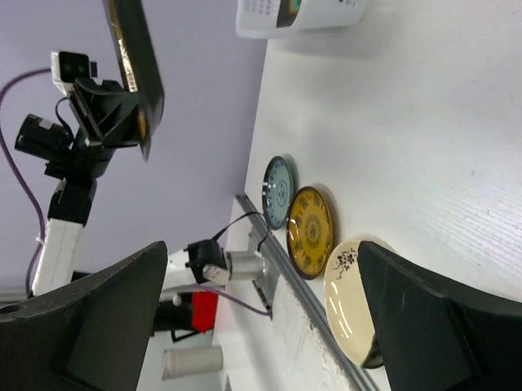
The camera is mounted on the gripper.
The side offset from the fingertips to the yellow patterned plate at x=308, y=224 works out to 0.078 m to the right.
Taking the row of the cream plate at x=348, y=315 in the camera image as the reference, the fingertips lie above it.
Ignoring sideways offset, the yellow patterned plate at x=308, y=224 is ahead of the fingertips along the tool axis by 0.244 m.
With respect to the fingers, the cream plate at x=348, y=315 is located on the right.
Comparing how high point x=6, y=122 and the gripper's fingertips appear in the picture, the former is higher.
